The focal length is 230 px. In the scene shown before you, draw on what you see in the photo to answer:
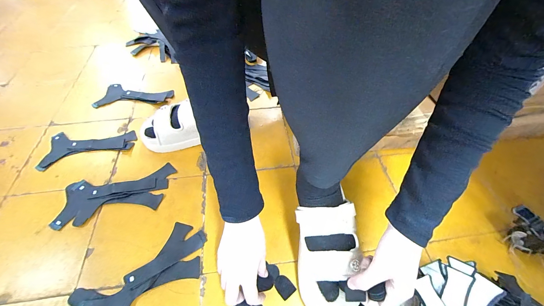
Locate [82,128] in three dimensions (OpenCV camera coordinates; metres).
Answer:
(-0.476, -0.061, 0.586)

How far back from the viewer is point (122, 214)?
0.451 meters

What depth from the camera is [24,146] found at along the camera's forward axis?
0.547 m

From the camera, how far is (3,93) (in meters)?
0.678

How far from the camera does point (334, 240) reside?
1.192ft

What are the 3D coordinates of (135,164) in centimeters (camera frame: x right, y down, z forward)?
(-30.7, 2.7, 52.6)

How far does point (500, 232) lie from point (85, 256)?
76.0cm

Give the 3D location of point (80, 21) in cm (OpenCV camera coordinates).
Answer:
(-83.9, -57.6, 102.1)

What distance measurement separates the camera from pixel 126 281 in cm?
38.0

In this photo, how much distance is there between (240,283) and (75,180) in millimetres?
415

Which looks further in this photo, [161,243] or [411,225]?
[161,243]

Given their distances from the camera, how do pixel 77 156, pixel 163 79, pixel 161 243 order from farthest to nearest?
pixel 163 79
pixel 77 156
pixel 161 243

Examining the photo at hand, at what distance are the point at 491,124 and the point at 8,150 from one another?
91.2 centimetres

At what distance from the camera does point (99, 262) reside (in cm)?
40.5

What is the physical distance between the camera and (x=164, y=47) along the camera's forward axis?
0.776 m

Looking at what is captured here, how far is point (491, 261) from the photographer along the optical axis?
1.347 feet

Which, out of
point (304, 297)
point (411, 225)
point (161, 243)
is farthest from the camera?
point (161, 243)

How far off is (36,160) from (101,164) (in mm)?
156

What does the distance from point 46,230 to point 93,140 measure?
210 mm

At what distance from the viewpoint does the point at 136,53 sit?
31.20 inches

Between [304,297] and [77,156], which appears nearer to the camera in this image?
[304,297]

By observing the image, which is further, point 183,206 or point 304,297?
point 183,206

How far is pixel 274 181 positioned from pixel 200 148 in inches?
7.67
